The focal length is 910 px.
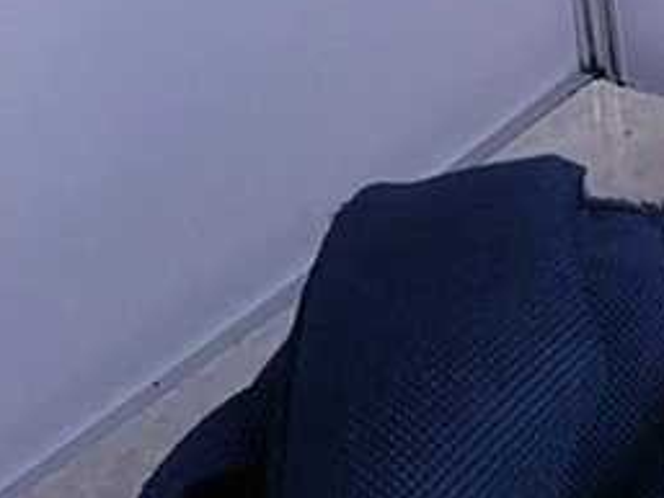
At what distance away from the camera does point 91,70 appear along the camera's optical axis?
1.823 feet

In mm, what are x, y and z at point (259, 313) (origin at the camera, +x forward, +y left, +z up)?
(695, 55, -49)

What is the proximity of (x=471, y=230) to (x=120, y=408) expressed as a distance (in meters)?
0.577

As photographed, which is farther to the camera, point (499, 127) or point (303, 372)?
point (499, 127)

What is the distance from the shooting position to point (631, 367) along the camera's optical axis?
9.4 centimetres

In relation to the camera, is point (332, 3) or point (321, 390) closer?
point (321, 390)

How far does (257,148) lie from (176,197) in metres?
0.072

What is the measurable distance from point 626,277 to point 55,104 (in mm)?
503

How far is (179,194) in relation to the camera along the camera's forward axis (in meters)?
0.628

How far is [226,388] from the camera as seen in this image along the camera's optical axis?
2.031 feet

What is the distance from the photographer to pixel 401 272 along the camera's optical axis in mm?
101

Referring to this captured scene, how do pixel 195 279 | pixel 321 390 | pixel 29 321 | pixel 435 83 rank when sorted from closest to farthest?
pixel 321 390, pixel 29 321, pixel 195 279, pixel 435 83

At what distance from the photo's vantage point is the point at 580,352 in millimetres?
92

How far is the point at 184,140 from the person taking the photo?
0.616m

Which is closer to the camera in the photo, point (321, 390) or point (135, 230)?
point (321, 390)

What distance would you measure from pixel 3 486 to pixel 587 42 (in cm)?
67.1

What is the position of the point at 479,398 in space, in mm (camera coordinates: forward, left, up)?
(86, -14, -14)

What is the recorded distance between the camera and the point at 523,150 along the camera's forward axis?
76.4 cm

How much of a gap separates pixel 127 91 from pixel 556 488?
527mm

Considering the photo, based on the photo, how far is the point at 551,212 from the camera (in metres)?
0.104

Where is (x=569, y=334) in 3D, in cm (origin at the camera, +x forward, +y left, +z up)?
(9.3, -2.5, -0.9)

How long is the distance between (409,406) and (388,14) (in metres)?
0.644

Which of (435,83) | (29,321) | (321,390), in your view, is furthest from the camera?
(435,83)
